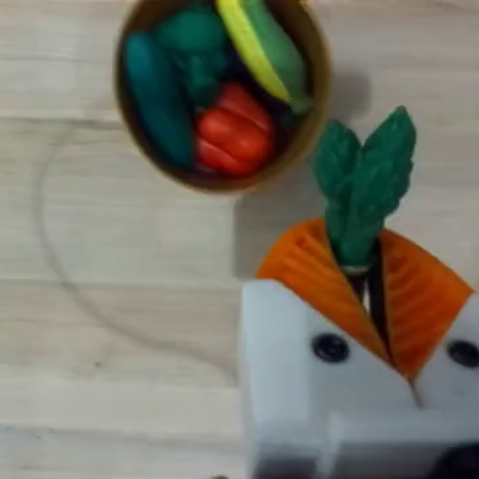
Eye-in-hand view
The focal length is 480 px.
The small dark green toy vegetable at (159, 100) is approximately 3 centimetres in width.
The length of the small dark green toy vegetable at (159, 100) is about 9 centimetres.
